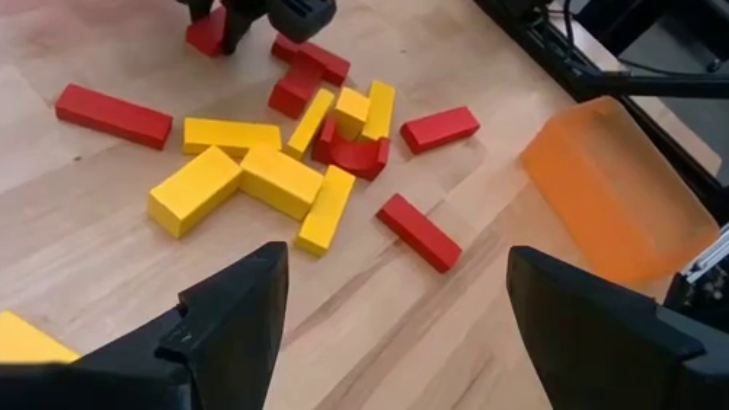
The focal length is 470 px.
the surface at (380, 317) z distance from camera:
0.362 m
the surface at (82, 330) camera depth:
0.278 m
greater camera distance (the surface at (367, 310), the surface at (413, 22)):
The surface at (413, 22)
